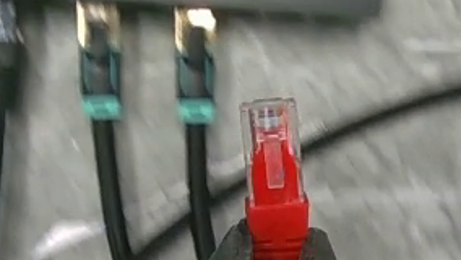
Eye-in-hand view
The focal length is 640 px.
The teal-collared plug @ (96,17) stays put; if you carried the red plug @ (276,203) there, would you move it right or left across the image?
Left.

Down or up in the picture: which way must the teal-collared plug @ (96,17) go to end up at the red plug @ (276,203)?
Down.

